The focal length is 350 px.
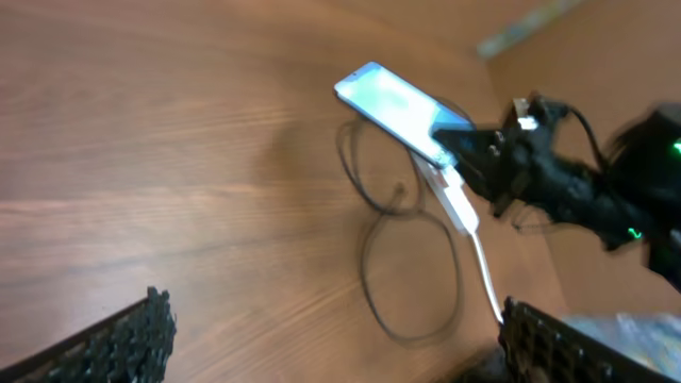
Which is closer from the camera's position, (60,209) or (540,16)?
(60,209)

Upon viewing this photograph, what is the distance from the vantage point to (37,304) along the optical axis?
0.31m

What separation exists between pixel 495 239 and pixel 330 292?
19.67 inches

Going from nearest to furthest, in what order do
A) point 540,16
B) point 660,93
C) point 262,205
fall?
1. point 262,205
2. point 660,93
3. point 540,16

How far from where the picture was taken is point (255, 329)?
1.388 feet

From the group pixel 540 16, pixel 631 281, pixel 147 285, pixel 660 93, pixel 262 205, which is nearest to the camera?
pixel 147 285

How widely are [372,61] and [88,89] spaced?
51.4 centimetres

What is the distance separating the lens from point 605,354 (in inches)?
2.48

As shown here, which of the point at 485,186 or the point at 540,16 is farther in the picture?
the point at 540,16

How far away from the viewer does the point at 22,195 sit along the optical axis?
0.33 m

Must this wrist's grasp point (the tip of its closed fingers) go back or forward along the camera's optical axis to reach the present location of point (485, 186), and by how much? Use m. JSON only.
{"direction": "forward", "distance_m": 0.251}

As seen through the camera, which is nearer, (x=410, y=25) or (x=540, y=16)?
(x=410, y=25)

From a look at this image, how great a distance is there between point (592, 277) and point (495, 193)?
79.0 cm

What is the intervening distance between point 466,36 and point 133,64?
2.808ft

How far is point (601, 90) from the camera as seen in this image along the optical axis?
87.1 cm

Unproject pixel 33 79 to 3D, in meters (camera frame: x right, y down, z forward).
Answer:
(-0.321, -0.118, 0.356)

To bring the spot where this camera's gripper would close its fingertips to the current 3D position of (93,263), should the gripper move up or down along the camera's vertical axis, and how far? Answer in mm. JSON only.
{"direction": "down", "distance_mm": 38}

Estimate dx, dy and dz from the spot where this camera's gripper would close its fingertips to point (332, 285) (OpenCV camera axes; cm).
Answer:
(-1.2, 10.4, 41.3)

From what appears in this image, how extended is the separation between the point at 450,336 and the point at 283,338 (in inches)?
13.59

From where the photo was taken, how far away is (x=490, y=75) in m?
1.08

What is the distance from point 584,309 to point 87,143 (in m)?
1.15

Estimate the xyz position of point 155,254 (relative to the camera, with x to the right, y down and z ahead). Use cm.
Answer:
(-20.5, 6.9, 37.9)

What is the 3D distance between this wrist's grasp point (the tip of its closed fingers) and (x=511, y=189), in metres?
0.29

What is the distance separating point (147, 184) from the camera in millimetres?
394

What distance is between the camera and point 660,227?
0.967 feet

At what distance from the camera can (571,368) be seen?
0.07 m

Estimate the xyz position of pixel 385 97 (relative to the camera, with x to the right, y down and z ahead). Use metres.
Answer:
(0.049, -0.106, 0.388)
